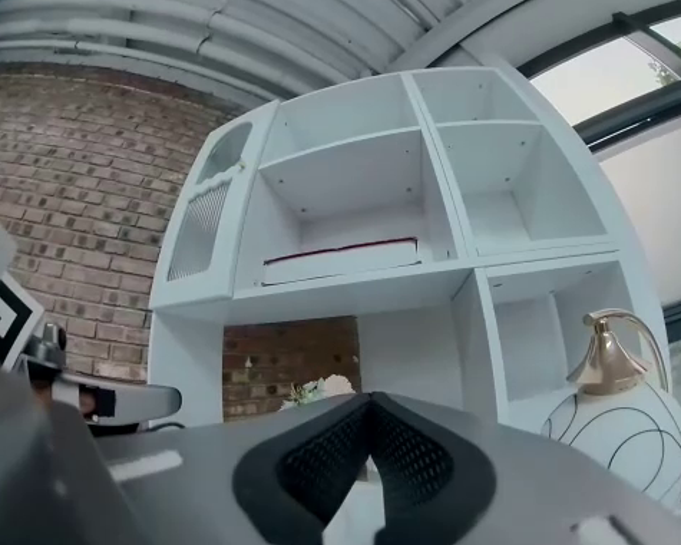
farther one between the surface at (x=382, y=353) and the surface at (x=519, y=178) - the surface at (x=382, y=353)
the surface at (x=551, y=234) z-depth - 363 millimetres
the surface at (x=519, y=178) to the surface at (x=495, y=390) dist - 570 millimetres
